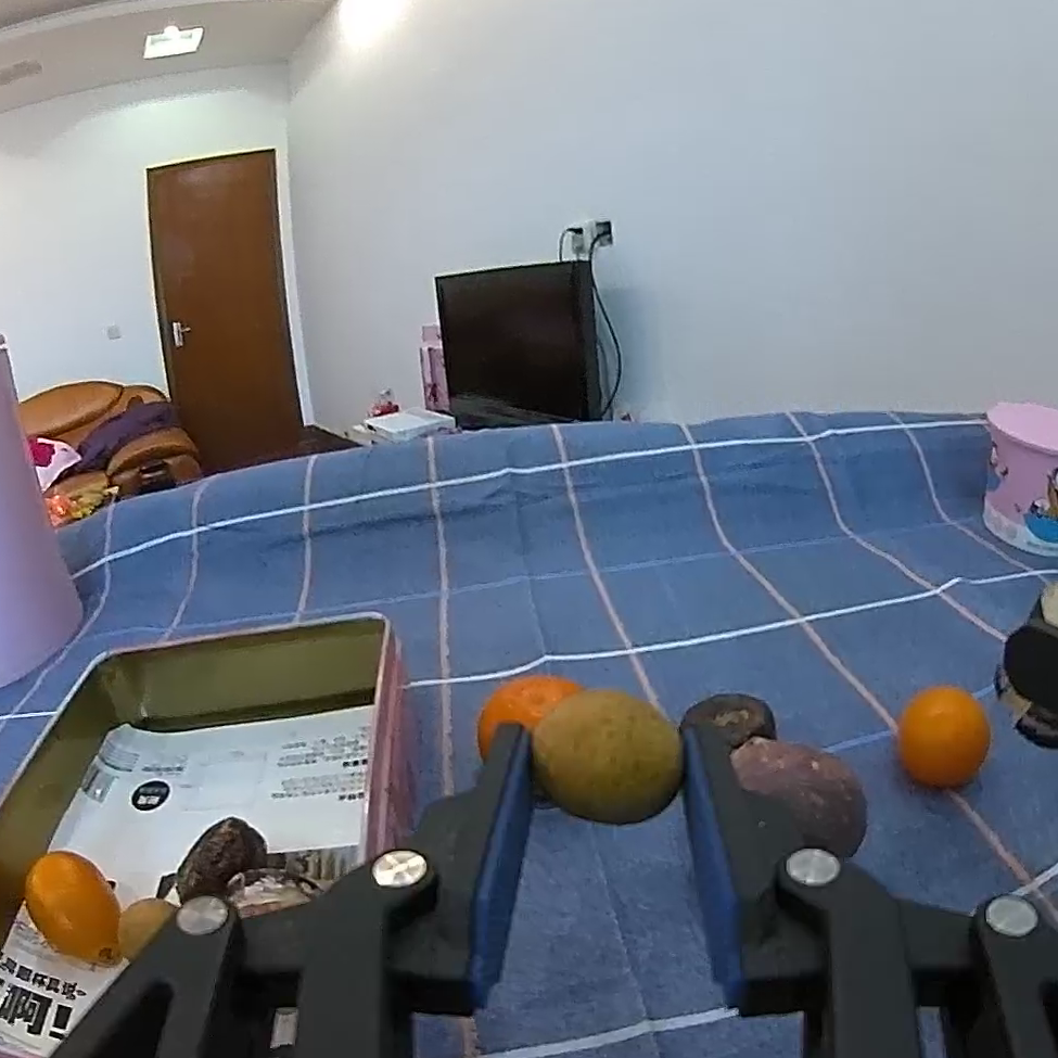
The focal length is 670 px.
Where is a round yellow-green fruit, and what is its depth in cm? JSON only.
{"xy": [604, 746], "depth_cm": 10.8}
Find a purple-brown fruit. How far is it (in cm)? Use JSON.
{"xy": [816, 785], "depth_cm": 16.7}
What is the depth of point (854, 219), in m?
1.08
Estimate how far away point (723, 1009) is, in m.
0.15
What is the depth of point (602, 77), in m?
1.38
